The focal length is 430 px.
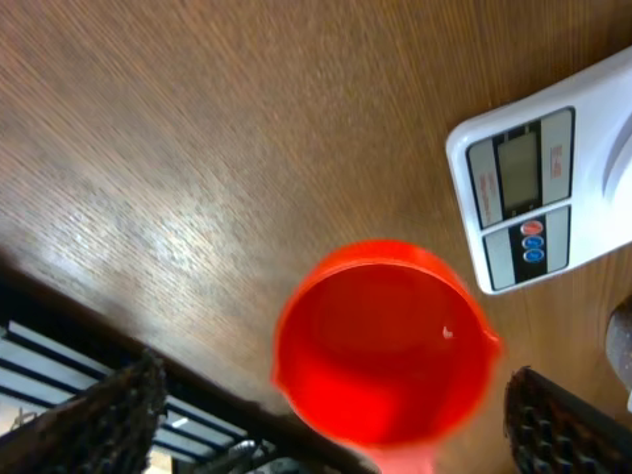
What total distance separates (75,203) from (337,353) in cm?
14.2

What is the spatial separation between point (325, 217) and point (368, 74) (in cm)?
8.2

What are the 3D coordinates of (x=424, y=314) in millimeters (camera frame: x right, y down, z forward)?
(35, 25, 135)

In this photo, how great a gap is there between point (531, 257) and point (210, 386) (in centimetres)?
25.1

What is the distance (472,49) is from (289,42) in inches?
3.34

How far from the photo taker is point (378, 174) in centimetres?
22.8

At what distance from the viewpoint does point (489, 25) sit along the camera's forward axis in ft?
0.610

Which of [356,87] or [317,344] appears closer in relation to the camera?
[317,344]

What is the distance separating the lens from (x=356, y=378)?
14.0 centimetres

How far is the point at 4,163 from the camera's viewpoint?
0.181m

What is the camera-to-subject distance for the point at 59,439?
0.064m

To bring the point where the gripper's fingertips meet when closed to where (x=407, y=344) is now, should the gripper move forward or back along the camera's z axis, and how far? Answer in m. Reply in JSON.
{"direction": "forward", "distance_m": 0.045}

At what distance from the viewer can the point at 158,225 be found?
0.219 metres

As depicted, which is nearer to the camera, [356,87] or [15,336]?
[356,87]

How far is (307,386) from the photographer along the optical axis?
12.8 cm

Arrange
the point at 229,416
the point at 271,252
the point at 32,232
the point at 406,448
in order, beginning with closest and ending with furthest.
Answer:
the point at 406,448, the point at 32,232, the point at 271,252, the point at 229,416

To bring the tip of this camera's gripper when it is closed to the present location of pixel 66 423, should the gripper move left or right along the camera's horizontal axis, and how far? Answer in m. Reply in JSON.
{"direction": "left", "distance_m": 0.043}

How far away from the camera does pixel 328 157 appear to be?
21.4cm

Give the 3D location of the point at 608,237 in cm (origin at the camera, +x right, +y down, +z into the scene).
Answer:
(20.0, 0.0, 27.9)

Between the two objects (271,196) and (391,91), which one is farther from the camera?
(271,196)

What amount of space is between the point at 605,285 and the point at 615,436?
1.242 feet

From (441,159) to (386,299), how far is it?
0.406ft

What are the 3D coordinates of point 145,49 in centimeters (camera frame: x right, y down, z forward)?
(-6.4, -7.1, 16.4)

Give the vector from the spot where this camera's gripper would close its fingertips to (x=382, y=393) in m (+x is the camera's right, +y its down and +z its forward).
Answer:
(0.017, 0.017, 0.043)

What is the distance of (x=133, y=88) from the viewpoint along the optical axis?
0.173 meters

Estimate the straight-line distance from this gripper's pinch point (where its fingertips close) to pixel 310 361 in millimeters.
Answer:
39

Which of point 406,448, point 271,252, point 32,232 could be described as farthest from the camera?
point 271,252
